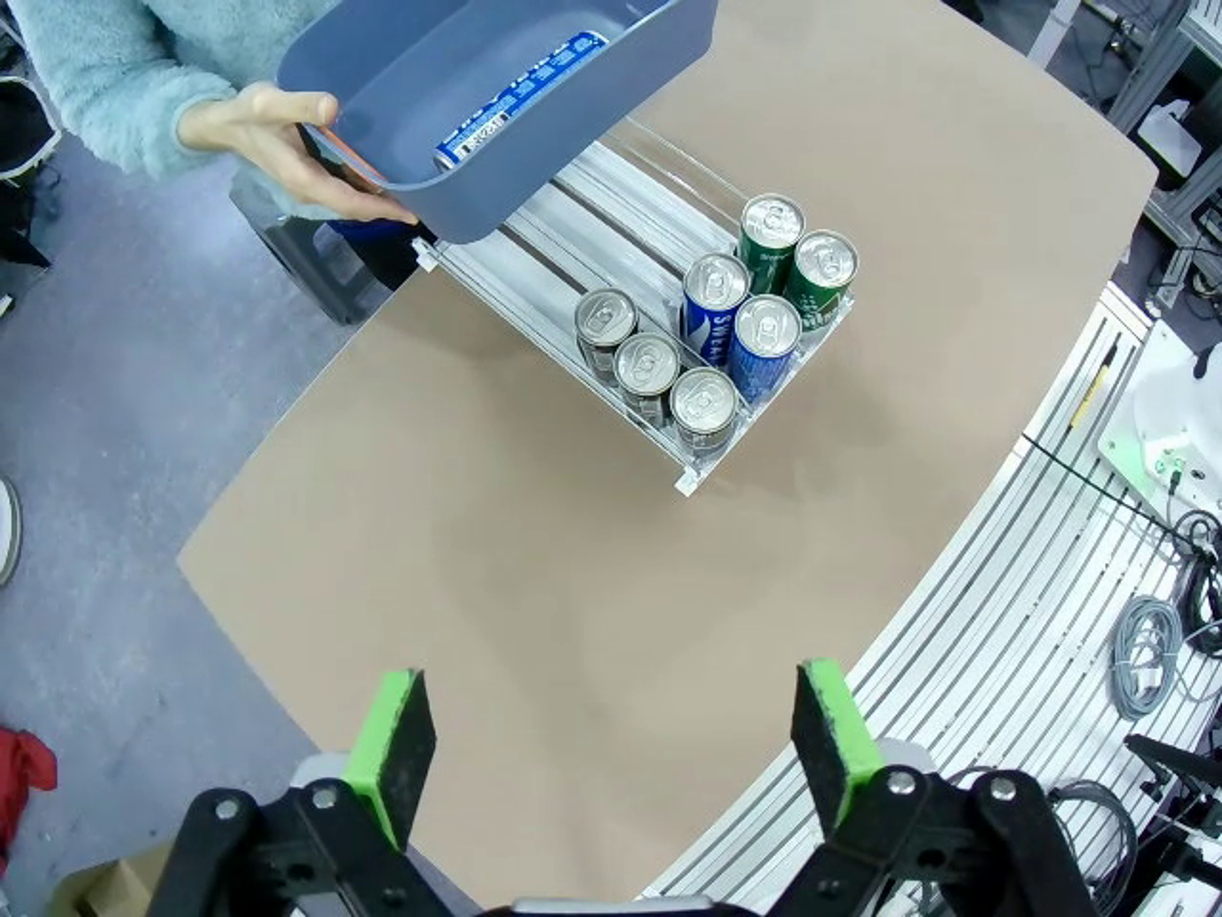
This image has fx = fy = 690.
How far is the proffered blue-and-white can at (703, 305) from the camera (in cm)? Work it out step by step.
Actual size ≈ 3.8 cm
Endpoints: (686, 300), (733, 314)
Size in the image = √((733 − 686)² + (314 − 300)²) = 49 px
Depth = focal length × actual size ÷ size in the image = 690 × 3.8 ÷ 49 = 53.5 cm
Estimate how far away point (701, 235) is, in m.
0.671
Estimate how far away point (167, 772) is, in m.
1.444
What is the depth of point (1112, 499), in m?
0.703
